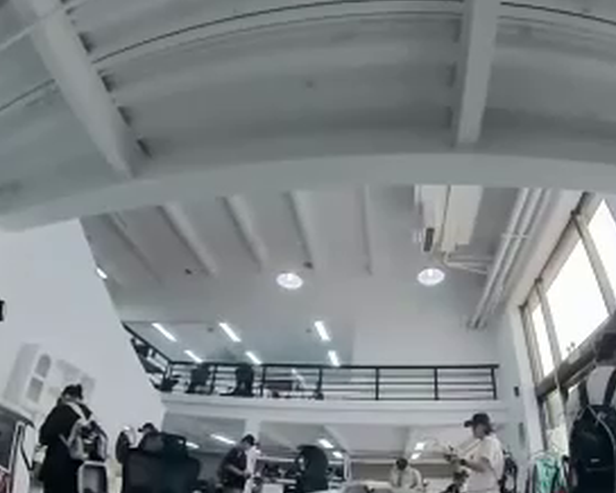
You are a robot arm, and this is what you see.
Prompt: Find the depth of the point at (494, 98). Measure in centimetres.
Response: around 159.1 cm

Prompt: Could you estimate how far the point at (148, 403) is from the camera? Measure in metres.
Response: around 5.058 m

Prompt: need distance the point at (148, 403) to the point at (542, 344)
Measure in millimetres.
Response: around 6827 mm

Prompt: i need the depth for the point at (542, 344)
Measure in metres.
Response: around 4.956 m

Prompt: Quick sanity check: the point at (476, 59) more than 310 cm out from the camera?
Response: no

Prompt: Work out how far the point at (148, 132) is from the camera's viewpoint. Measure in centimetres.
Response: around 208.3 cm

